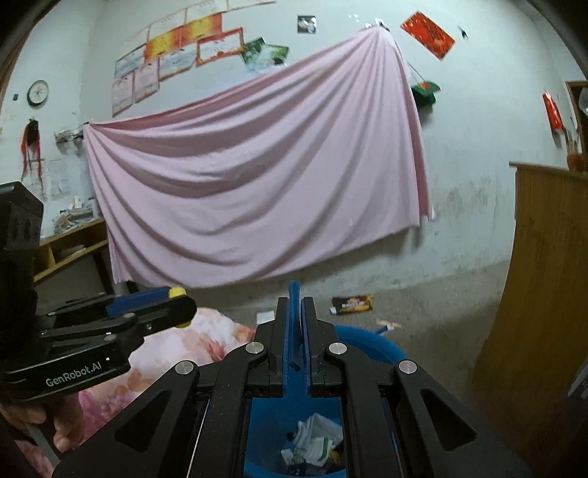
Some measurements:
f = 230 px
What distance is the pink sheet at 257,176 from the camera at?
96.8 cm
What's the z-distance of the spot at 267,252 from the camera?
101.7 cm
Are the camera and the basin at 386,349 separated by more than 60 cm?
Nope
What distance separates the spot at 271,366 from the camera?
7.5 cm
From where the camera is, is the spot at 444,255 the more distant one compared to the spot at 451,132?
Yep
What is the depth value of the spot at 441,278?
113.0 cm
